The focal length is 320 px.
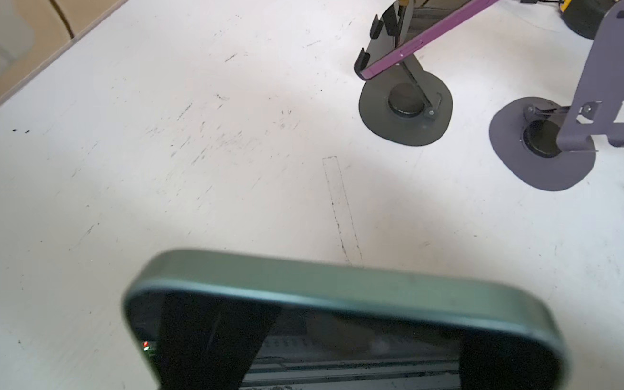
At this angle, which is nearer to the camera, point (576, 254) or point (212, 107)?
point (576, 254)

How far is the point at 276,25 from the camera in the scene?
0.331 meters

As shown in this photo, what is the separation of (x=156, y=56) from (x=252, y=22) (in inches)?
3.96

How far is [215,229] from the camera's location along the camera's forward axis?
252 millimetres

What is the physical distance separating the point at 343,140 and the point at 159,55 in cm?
20.3

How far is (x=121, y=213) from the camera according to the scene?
262 mm

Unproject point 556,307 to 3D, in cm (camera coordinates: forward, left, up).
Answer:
(21.3, -17.0, -7.3)

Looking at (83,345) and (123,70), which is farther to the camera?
(123,70)

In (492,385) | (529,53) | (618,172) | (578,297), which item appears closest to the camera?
(492,385)

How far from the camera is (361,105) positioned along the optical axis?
0.936 ft

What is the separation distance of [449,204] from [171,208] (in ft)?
0.719

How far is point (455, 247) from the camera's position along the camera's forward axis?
0.767ft

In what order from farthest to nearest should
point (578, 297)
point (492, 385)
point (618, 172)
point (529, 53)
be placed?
point (529, 53), point (618, 172), point (578, 297), point (492, 385)

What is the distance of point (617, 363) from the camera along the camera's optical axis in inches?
7.80

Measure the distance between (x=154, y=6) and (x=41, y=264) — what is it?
0.260 m

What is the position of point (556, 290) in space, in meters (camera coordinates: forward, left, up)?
(0.217, -0.173, -0.063)

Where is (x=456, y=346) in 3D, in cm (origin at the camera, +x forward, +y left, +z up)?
(4.6, -2.1, -2.1)

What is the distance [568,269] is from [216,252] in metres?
0.267

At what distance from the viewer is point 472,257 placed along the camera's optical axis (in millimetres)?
230

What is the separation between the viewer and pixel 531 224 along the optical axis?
23.6 cm

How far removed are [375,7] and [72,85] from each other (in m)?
0.307

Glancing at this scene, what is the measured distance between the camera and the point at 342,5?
33.8 cm
